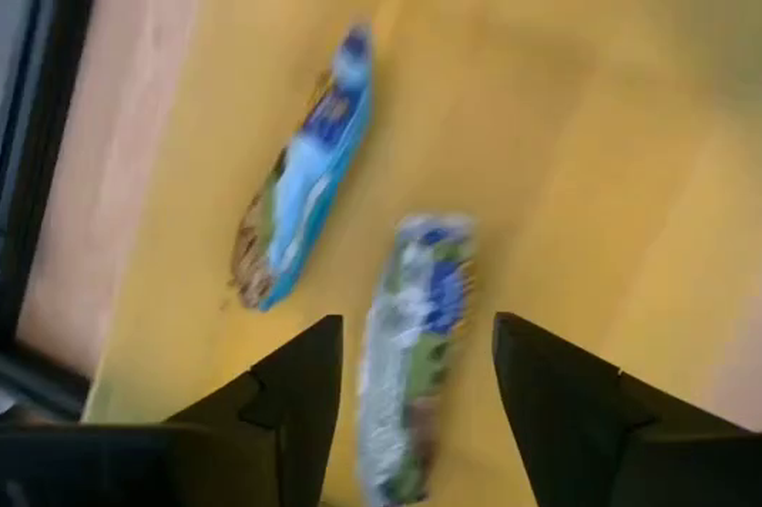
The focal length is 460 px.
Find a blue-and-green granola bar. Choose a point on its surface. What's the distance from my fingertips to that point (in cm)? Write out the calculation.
Where the fingertips would meet: at (419, 341), depth ~ 11.0 cm
Blue-and-green granola bar: at (413, 372), depth ~ 18.1 cm
Ahead = object depth - fingertip depth = 18.1 - 11.0 = 7.1 cm
Right of the fingertips ~ 0.5 cm
Down from the fingertips ~ 2.5 cm
Straight-line distance = sqrt(ahead**2 + right**2 + down**2) = sqrt(7.1**2 + 0.5**2 + 2.5**2) = 7.5 cm
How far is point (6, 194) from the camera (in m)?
0.233
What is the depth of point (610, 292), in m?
0.183
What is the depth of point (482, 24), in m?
0.185
